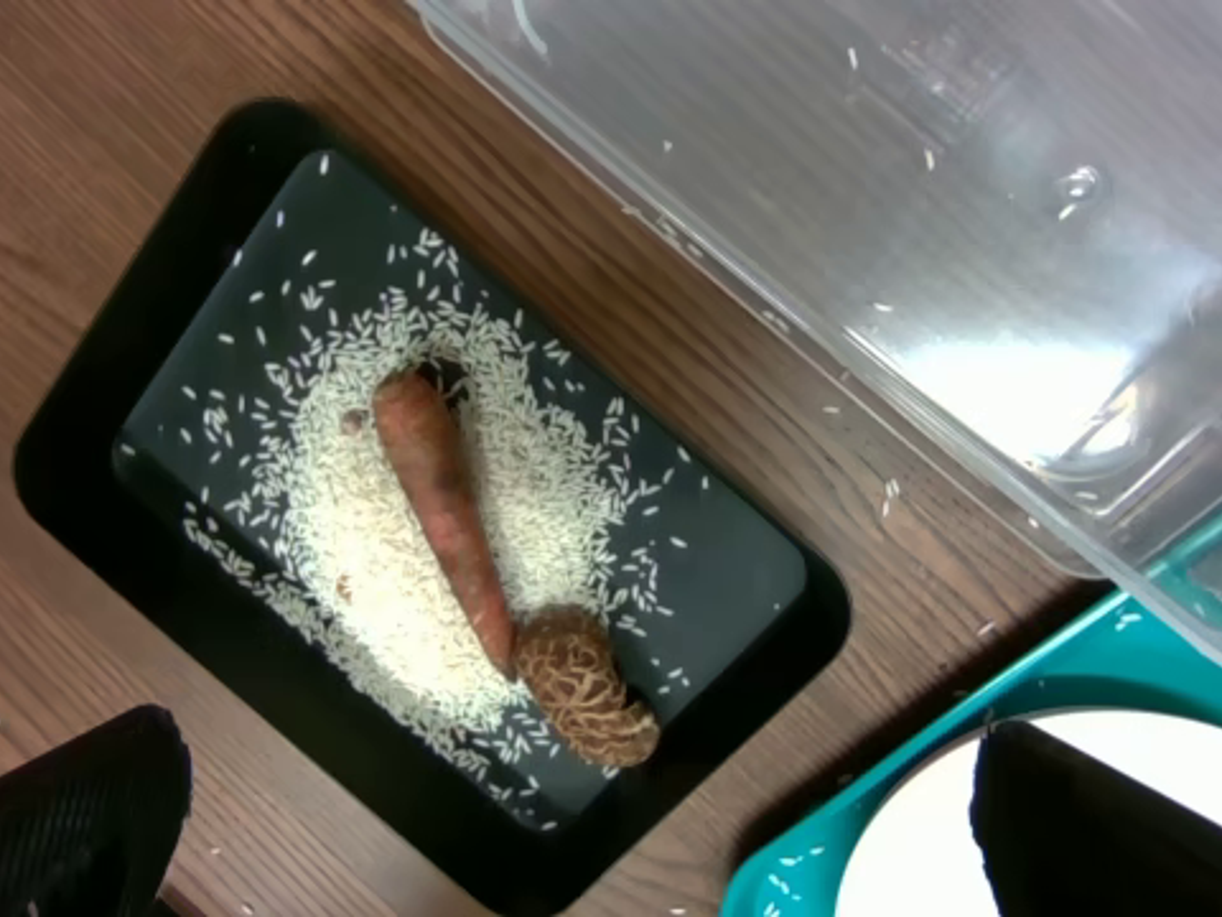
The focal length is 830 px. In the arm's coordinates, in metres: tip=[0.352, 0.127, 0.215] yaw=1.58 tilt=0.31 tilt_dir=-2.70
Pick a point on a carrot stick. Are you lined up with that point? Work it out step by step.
Carrot stick: pixel (444, 510)
Spot straight below the gripper: (658, 453)
Offset right in the image ≈ -0.076 m
Offset up in the image ≈ -0.020 m
Image right, in the arm's axes = (cos(yaw), sin(yaw)) = (cos(1.58), sin(1.58)) = (-0.009, 1.000)
Image up, in the arm's axes = (-sin(yaw), cos(yaw)) = (-1.000, -0.009)
Move = offset right × image right + offset up × image up = -0.076 × (-0.009, 1.000) + (-0.020) × (-1.000, -0.009) = (0.021, -0.076) m
New position = tip + move = (0.352, 0.127) + (0.021, -0.076) = (0.373, 0.051) m
Length of the move = √(0.021² + (-0.076)²) = 0.079 m
Lined up (within 0.02 m)? 0.079 ≥ 0.02, so no
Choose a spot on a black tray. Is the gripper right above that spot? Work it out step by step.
Black tray: pixel (148, 436)
Spot straight below the gripper: (658, 453)
Offset right in the image ≈ -0.210 m
Offset up in the image ≈ -0.001 m
Image right, in the arm's axes = (cos(yaw), sin(yaw)) = (cos(1.58), sin(1.58)) = (-0.009, 1.000)
Image up, in the arm's axes = (-sin(yaw), cos(yaw)) = (-1.000, -0.009)
Move = offset right × image right + offset up × image up = -0.210 × (-0.009, 1.000) + (-0.001) × (-1.000, -0.009) = (0.003, -0.210) m
New position = tip + move = (0.352, 0.127) + (0.003, -0.210) = (0.355, -0.083) m
Length of the move = √(0.003² + (-0.210)²) = 0.210 m
Lined up (within 0.02 m)? 0.210 ≥ 0.02, so no
